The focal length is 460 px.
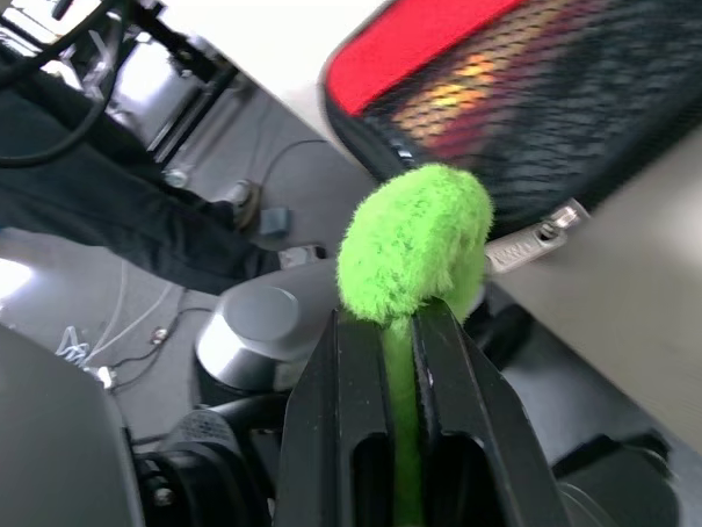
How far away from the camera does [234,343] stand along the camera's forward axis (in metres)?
0.31

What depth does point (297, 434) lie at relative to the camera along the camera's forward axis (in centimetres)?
6.1

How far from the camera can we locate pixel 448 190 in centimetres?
8.6

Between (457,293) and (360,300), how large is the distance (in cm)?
2.0

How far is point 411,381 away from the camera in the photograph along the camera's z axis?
0.236 feet

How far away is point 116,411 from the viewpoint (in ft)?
0.51

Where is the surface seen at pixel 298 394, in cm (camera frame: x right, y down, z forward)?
(-0.8, 1.9, 6.8)

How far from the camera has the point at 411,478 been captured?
67 mm

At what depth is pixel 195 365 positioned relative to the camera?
32.6 centimetres

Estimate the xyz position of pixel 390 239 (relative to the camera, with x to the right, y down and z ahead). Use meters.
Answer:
(0.007, -0.004, 0.082)

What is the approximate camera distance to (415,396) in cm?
7.0

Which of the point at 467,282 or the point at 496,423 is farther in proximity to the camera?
the point at 467,282

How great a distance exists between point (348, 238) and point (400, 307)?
2.0cm

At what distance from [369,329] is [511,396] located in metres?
0.02

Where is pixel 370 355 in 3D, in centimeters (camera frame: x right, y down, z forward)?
(0.3, 1.4, 6.9)

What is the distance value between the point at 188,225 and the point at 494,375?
0.93m

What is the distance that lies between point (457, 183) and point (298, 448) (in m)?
0.06

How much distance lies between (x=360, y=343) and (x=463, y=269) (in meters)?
0.03

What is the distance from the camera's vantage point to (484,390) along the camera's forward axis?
68 mm
